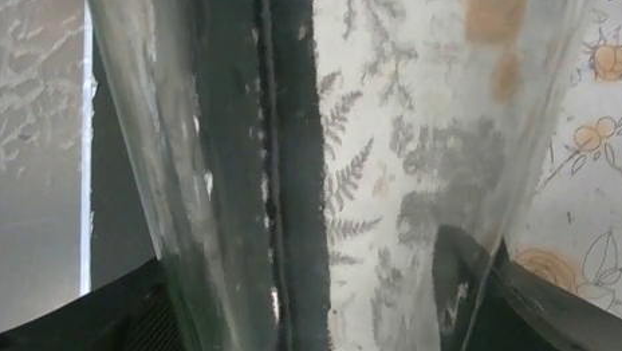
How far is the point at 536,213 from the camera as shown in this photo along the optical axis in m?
0.28

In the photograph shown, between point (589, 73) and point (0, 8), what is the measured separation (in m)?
0.40

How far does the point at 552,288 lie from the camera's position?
9.6 centimetres

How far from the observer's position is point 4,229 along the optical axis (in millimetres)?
403

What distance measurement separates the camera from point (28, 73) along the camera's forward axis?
0.41m

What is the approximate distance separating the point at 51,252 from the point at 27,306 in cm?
3.9

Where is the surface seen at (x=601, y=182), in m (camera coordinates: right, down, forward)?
(0.138, 0.003, 0.269)

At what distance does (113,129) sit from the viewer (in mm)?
377

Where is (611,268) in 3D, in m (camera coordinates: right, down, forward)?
(0.140, 0.043, 0.263)

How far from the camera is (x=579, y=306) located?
3.53 inches

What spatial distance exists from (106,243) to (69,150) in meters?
0.07

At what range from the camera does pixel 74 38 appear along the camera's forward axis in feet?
1.31

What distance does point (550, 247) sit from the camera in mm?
274

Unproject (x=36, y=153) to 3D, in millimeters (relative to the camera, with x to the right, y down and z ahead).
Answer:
(-185, -15, 400)

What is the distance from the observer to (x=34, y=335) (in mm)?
79

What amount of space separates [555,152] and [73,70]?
1.016 feet
